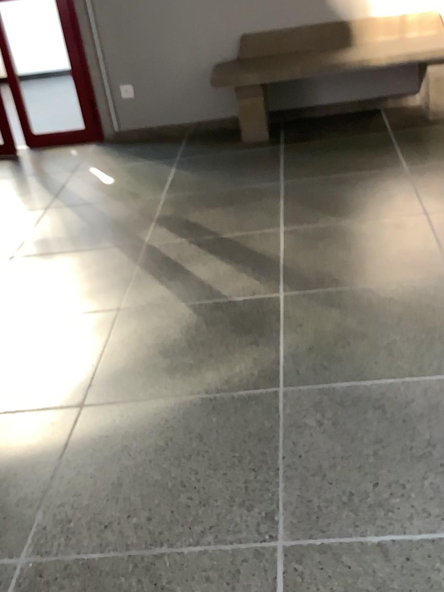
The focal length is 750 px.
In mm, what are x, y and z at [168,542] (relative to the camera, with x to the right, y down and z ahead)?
(-141, 646, 1962)

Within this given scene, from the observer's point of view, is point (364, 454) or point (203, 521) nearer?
point (203, 521)

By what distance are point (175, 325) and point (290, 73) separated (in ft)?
7.93

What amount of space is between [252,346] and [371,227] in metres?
1.10

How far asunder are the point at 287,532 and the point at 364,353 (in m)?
0.85

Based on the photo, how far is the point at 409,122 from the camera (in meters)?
4.86

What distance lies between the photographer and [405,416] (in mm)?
2274

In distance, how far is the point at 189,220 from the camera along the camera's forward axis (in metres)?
3.96

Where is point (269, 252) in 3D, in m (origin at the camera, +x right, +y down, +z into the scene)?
(0.22, -0.20, 3.47)

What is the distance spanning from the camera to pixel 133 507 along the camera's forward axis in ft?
6.88

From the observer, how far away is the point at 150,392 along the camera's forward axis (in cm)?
259

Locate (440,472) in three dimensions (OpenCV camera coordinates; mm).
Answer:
(600, 483, 2038)

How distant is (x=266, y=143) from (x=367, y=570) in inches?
141

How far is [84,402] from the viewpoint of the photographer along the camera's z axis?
259 cm

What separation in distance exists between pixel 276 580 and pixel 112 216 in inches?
108

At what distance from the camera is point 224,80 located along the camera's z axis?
4.91 meters

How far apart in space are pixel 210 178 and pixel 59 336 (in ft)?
5.92

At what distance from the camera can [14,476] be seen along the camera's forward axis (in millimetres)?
2300

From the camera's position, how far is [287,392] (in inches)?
97.4
